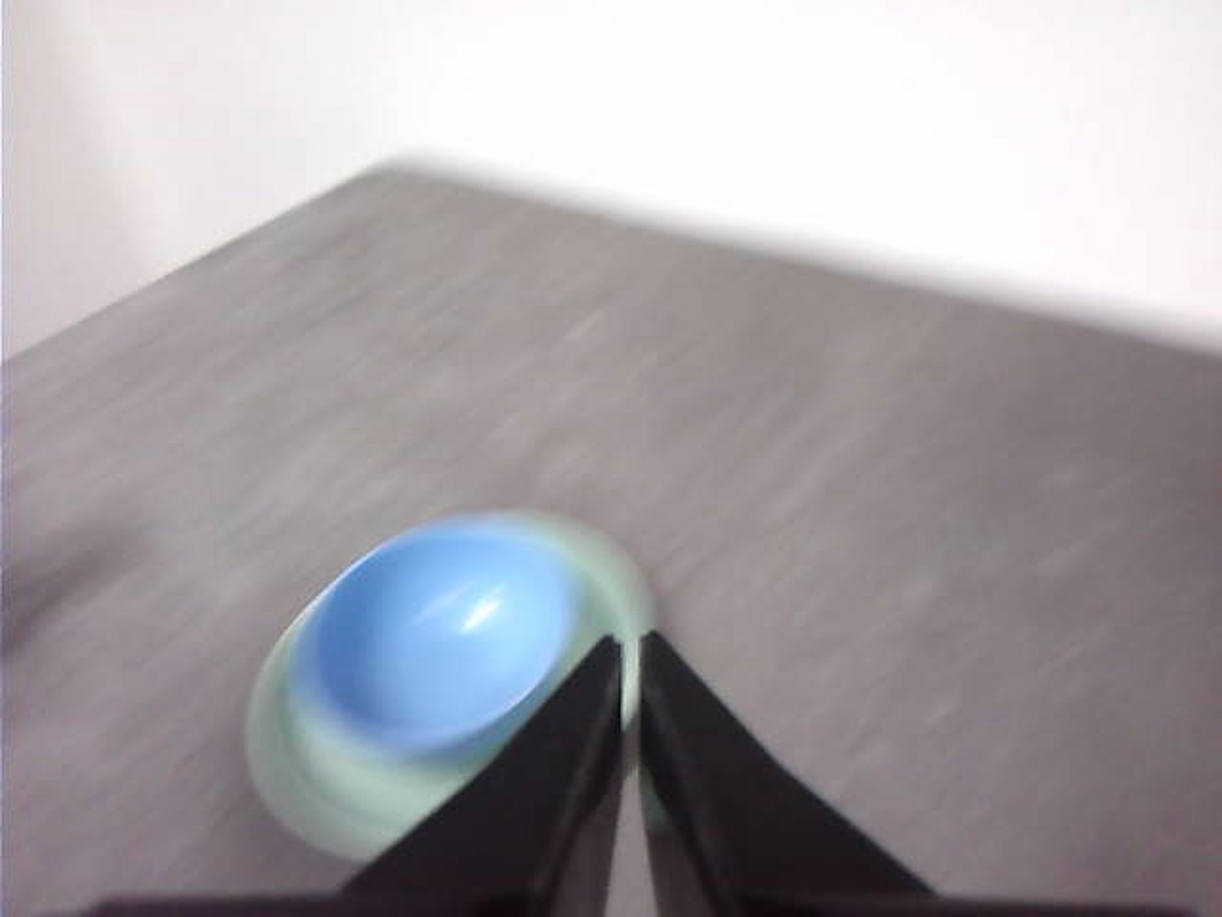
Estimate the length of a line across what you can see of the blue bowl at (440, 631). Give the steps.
Real size ≈ 13.4 cm
Opposite edges: (342, 729), (534, 537)
Size in the image = √((534 - 342)² + (729 - 537)²) = 272 px
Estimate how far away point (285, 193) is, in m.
1.160
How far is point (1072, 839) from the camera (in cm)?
39.1
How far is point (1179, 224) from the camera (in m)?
0.635
